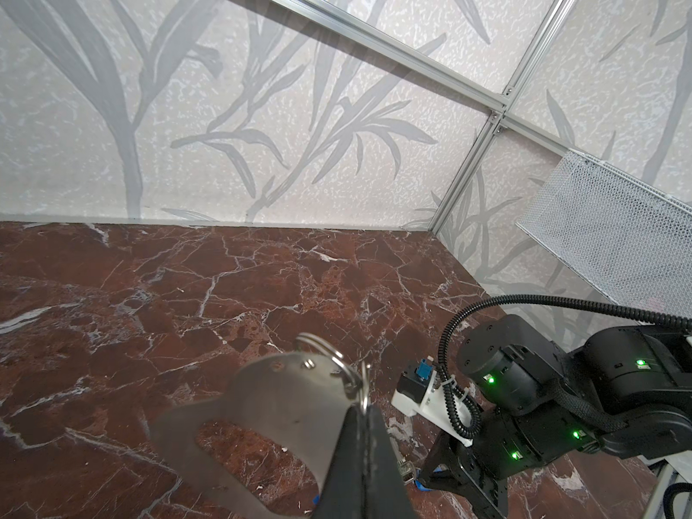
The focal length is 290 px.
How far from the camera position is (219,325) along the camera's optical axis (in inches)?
17.39

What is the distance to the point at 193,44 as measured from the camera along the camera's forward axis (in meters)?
0.452

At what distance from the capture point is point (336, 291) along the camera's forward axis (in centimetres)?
57.8

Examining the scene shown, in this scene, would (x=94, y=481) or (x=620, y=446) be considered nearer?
(x=620, y=446)

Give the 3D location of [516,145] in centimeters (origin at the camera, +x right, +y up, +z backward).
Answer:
(46.2, 28.8, -75.7)

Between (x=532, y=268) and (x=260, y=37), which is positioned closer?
(x=260, y=37)

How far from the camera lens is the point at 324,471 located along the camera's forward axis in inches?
12.87

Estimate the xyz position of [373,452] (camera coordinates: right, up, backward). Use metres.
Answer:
(0.007, -0.045, -0.073)

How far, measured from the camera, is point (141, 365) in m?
0.371

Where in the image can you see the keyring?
[282,395]

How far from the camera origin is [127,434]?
1.042 feet

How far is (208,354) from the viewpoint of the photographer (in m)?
0.406

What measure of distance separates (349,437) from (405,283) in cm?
61.5

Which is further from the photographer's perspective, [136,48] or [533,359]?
[136,48]

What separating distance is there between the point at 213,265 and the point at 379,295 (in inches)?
12.65

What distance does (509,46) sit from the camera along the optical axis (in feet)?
2.216

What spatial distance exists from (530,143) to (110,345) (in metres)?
0.926

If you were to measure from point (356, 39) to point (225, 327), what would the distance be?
19.51 inches
